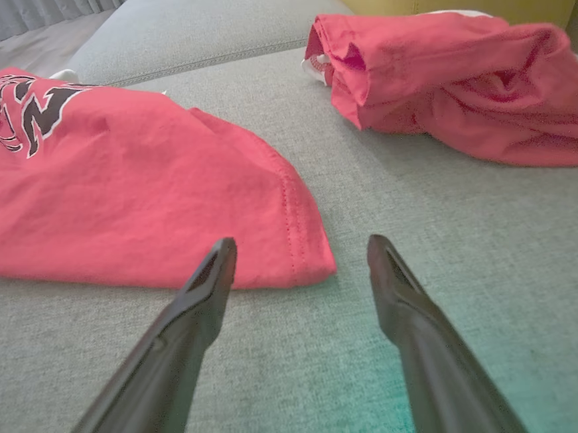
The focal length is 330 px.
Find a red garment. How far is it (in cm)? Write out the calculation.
Pixel: (468, 81)
Opposite edges: (464, 152), (488, 14)
Span in the image = √((488 - 464)² + (152 - 14)²) = 140 px
Actual span ≈ 6.4 cm
Distance = focal length · actual span / span in the image = 330 · 6.4 / 140 = 15.1 cm
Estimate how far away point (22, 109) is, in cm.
21.3
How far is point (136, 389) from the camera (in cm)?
6.1
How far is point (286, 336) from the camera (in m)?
0.124
